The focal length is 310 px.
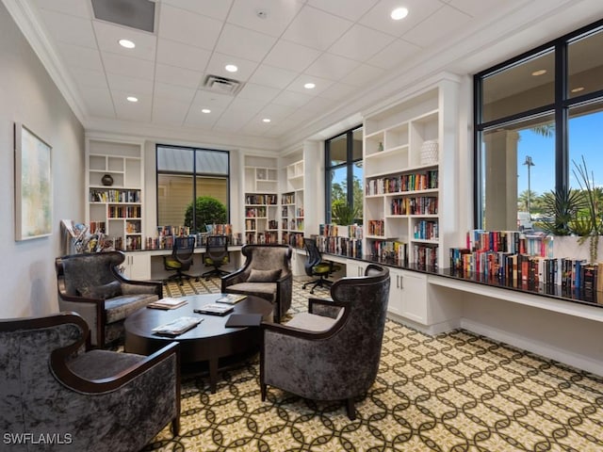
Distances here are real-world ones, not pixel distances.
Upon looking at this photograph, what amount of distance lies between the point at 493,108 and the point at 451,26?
3.59ft

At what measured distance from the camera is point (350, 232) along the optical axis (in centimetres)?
552

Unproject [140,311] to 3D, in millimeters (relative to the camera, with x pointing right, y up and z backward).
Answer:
(-1553, -825, -3033)

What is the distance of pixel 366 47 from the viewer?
3521 millimetres

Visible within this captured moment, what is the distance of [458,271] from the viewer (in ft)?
11.3

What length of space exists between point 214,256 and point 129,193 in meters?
2.14

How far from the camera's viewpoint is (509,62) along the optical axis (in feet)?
11.3

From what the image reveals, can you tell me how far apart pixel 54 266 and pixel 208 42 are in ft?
10.7

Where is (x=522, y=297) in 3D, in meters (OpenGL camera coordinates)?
(1.86, -0.60, -2.64)

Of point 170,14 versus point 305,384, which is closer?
point 305,384

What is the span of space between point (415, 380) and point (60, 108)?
17.4 ft

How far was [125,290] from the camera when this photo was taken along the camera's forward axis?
3.71 metres

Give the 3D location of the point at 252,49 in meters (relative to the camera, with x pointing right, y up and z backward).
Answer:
(-0.56, 2.01, -3.58)

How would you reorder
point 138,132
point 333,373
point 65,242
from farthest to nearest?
point 138,132
point 65,242
point 333,373

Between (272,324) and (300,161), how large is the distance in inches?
204

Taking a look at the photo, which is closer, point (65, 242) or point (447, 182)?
point (447, 182)

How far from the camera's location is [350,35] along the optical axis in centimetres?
329

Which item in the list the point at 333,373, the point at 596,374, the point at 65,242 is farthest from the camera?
the point at 65,242

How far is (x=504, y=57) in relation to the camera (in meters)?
3.36

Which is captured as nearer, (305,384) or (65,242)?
(305,384)

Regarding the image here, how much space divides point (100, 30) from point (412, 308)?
449cm

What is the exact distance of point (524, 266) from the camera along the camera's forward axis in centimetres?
299

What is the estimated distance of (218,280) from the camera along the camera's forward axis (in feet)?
22.2
